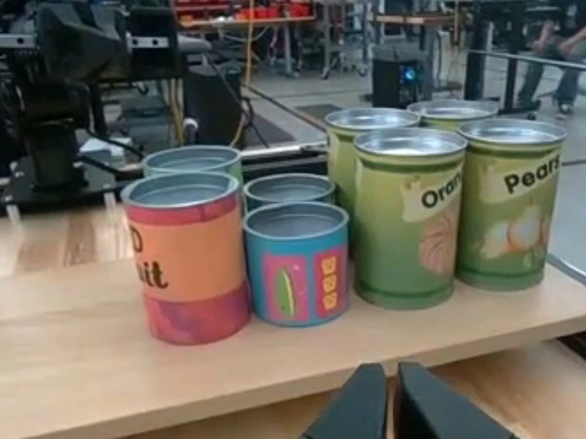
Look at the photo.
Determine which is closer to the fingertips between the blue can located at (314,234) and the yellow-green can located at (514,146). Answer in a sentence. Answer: I'd say the blue can.
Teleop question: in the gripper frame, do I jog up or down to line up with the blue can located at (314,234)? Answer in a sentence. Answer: It's down.
